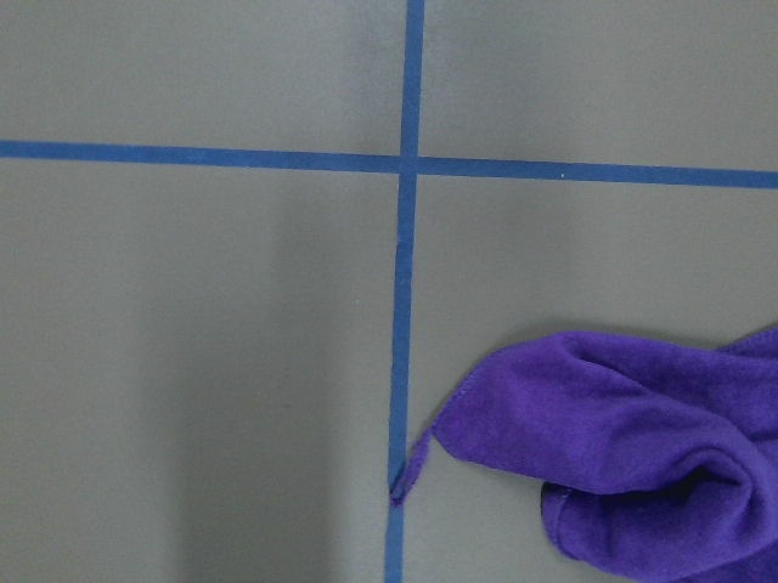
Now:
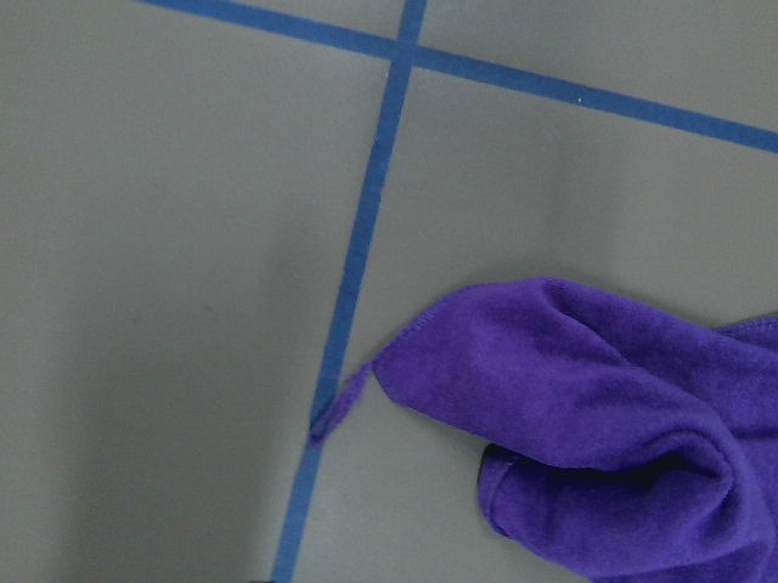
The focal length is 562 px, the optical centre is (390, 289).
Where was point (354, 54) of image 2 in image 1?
[368, 176]
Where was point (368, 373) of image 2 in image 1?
[430, 438]
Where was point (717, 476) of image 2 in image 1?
[738, 484]
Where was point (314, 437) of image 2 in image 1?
[395, 500]
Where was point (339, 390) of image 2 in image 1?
[408, 456]
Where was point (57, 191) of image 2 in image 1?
[150, 333]
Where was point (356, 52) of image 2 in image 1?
[370, 174]
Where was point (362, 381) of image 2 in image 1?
[426, 446]
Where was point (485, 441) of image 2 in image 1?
[540, 481]
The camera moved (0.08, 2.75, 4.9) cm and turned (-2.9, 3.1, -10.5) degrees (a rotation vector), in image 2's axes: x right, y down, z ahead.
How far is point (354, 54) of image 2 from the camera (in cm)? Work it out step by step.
Match in image 1: (368, 176)
Lens distortion: small
With the camera's turn undone = (368, 176) rotated by (2.9, -3.1, 10.5) degrees = (361, 141)
Shift in y = 141 − 54 = 87 px
Pixels from centre = 141 − 289 = -148 px
Depth = (focal length × move down − pixels from centre × move ahead) / shift = (562 × 2.75 − (-148) × 4.9) / 87 = (1545.5 − (-725.2)) / 87 = 2270.7 / 87 = 26.1 cm
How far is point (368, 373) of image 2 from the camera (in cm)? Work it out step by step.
Match in image 1: (430, 438)
Lens distortion: small
With the camera's turn undone = (430, 438) rotated by (2.9, -3.1, 10.5) degrees = (375, 410)
Shift in y = 410 − 373 = 37 px
Pixels from centre = 410 − 289 = 121 px
Depth = (focal length × move down − pixels from centre × move ahead) / shift = (562 × 2.75 − 121 × 4.9) / 37 = (1545.5 − 592.9) / 37 = 952.6 / 37 = 25.7 cm
